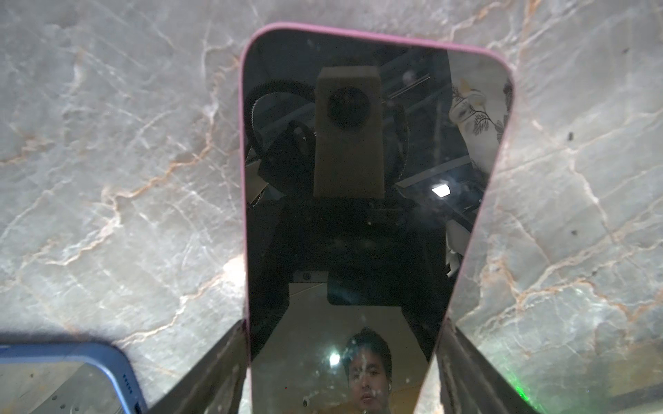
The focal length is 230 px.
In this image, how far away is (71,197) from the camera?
0.258ft

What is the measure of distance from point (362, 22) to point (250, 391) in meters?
0.142

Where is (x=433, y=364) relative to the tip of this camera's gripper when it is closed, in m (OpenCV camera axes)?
(0.041, 0.016, 0.005)

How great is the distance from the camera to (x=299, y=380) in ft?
0.315

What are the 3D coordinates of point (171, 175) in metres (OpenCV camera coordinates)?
(-0.055, -0.007, 0.077)

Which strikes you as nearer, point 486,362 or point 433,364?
point 486,362

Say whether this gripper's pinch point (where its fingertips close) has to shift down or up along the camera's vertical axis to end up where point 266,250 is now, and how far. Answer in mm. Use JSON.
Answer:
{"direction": "up", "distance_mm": 33}

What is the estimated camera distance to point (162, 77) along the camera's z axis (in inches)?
2.66

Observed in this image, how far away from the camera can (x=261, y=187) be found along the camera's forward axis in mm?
76

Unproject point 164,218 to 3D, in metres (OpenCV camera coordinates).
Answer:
(-0.061, 0.007, 0.081)

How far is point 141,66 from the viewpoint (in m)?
0.067

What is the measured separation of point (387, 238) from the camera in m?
0.079

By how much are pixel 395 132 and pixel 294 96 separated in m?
0.031

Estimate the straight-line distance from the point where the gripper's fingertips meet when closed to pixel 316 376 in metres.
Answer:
0.020

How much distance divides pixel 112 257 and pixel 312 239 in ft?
0.248

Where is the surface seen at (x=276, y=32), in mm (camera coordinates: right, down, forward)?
(-18, -43, 64)

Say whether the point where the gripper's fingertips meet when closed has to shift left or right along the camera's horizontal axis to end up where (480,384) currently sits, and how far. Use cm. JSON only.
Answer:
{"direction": "right", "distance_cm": 3.9}

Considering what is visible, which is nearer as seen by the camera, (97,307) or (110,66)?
(110,66)

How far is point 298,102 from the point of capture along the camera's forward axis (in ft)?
0.225

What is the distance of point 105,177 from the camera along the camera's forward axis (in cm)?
7.7

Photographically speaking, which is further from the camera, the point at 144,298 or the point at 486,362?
the point at 144,298

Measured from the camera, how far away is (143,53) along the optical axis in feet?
0.216

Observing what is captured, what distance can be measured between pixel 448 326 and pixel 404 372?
29 mm

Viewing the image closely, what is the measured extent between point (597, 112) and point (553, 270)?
0.053 metres

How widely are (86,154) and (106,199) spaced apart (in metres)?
0.015
